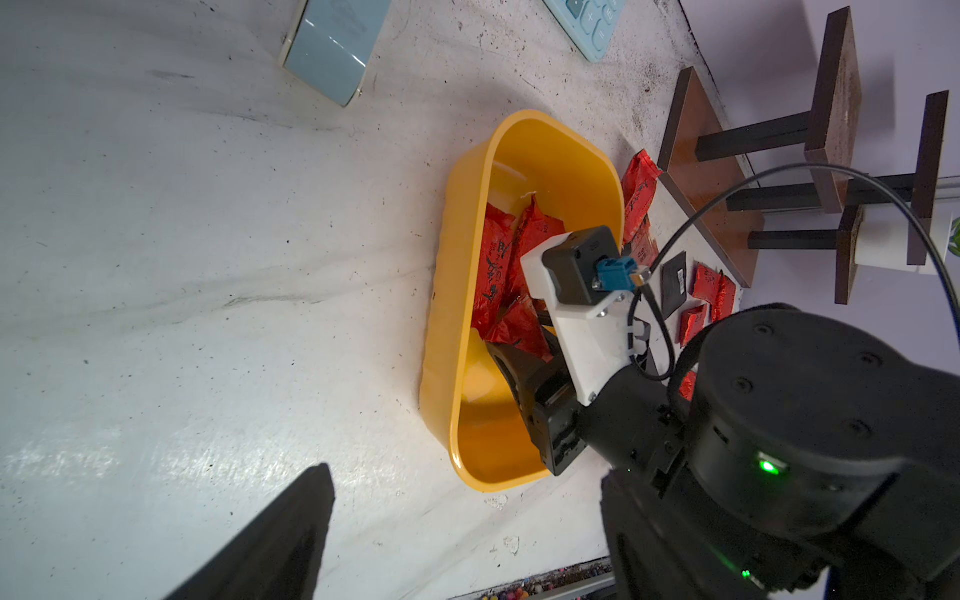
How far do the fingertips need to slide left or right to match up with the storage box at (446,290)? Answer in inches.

0.7 inches to the left to line up with the storage box at (446,290).

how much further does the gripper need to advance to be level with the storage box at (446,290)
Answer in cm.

Around 14.4 centimeters forward.

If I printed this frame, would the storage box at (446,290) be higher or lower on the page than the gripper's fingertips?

In the frame, the storage box at (446,290) appears higher than the gripper's fingertips.

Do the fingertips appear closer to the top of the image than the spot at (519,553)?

Yes.

